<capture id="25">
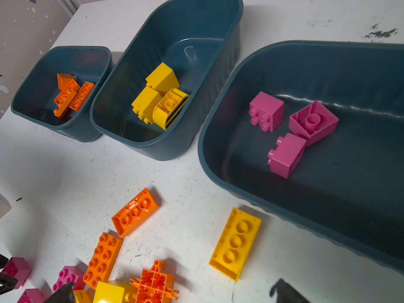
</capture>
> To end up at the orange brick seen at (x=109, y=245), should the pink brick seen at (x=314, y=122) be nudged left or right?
left
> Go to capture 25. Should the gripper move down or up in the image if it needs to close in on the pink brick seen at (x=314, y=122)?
up
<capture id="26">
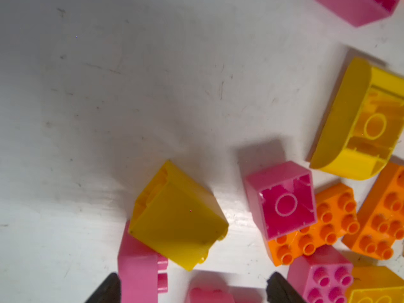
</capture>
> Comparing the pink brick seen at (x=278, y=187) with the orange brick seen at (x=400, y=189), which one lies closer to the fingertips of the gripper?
pink brick
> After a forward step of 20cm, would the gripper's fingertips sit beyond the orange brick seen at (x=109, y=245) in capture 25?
yes
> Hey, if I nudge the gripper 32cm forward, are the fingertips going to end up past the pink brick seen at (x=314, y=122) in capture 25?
yes
